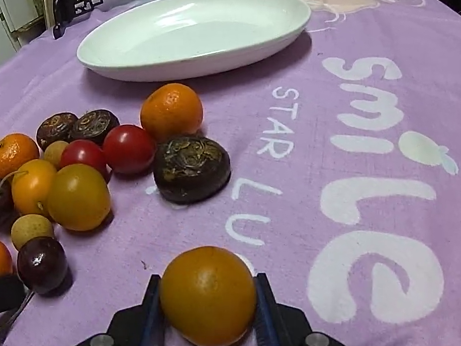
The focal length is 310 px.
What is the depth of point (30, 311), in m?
0.132
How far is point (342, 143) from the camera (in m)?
0.174
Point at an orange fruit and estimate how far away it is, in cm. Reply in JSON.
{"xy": [208, 297], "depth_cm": 9.7}
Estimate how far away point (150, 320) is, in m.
0.092
